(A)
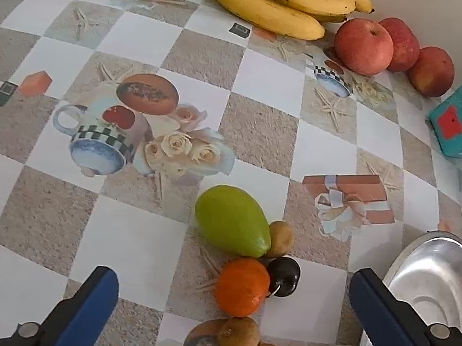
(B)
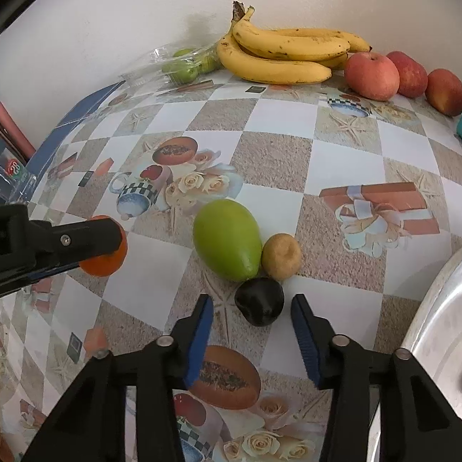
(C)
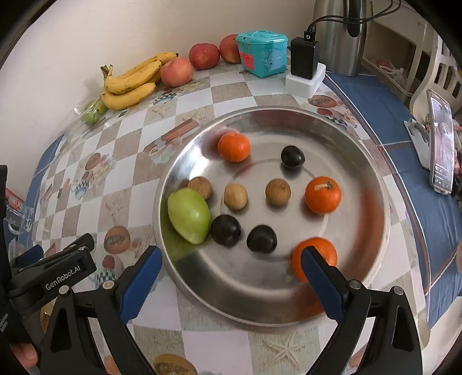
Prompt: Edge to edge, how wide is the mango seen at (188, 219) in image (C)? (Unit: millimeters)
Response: 37 millimetres

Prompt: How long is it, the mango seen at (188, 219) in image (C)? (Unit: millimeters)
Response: 53 millimetres

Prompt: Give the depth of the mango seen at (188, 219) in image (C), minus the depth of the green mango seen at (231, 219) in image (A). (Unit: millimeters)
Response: -23 millimetres

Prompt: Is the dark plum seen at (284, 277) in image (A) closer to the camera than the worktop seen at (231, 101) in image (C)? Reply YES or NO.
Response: YES

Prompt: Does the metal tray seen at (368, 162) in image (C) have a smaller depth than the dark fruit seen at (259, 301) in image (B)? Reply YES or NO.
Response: NO

